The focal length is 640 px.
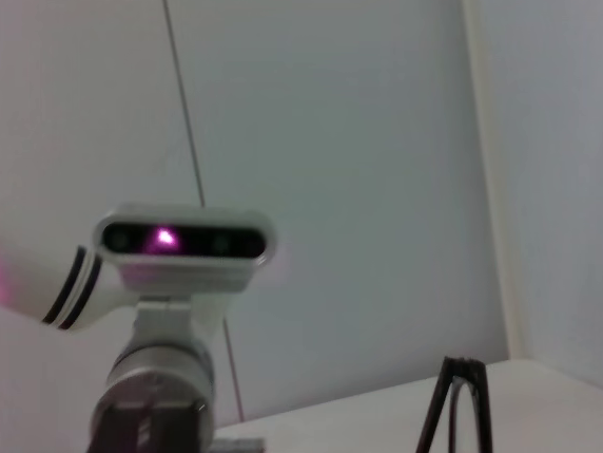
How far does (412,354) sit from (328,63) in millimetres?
394

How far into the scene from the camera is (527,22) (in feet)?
2.363

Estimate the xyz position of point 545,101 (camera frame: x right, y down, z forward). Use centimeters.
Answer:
(27.2, -13.9, 71.8)

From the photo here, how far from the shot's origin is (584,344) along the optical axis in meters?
0.746

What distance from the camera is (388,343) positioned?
843 mm

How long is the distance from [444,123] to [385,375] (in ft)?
1.113

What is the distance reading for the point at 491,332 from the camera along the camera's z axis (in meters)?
0.889

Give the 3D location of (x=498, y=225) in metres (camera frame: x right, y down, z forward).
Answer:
(0.265, -0.001, 0.866)

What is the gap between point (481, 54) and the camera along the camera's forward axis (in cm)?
81.9

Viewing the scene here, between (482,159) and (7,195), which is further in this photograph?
(482,159)

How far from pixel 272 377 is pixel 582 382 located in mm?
370

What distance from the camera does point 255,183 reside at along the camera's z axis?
764mm

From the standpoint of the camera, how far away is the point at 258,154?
0.760m

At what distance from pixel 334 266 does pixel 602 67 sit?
1.215ft

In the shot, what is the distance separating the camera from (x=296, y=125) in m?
0.770

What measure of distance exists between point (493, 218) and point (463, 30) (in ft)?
0.817

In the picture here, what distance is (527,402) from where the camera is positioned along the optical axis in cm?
73.4

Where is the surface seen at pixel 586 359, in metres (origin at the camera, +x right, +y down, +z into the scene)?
(0.330, 0.154, 0.748)

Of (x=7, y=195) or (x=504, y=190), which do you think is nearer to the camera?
(x=7, y=195)

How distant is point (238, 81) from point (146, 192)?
16.7cm
